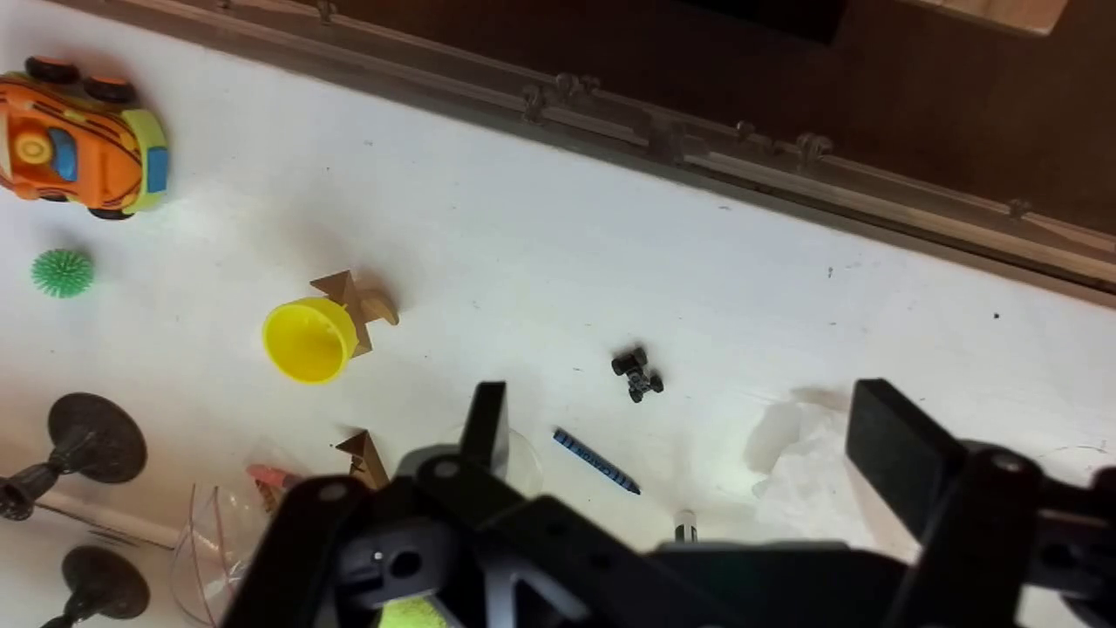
[request] How much is the width of the yellow bowl near column 308, row 325? Answer in a sentence.
[reply] It's about 0.063 m across.
[request] The orange toy car near column 83, row 155 and the green toy near column 64, row 267: which is further from the camera? Answer in a sentence.
[reply] I think the green toy.
[request] I'm wondering how far the blue crayon near column 568, row 441 is from the orange toy car near column 83, row 155. Tell me briefly.
[reply] Straight line: 0.386 m.
